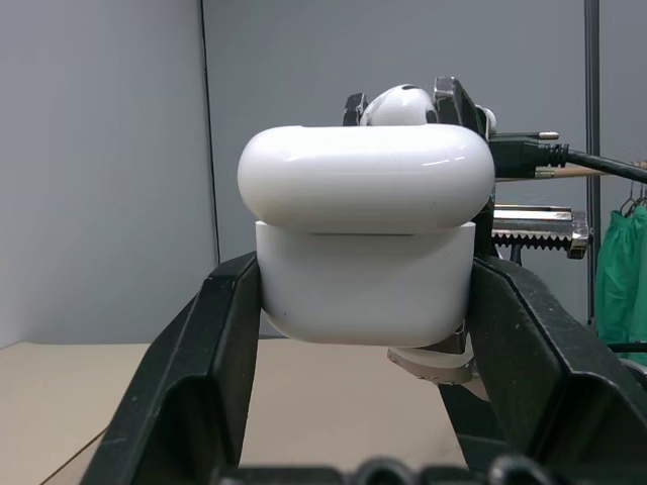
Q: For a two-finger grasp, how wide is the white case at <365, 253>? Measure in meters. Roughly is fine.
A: Close to 0.05 meters.
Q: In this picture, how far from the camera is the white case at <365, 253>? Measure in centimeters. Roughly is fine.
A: Its depth is about 9 centimeters.
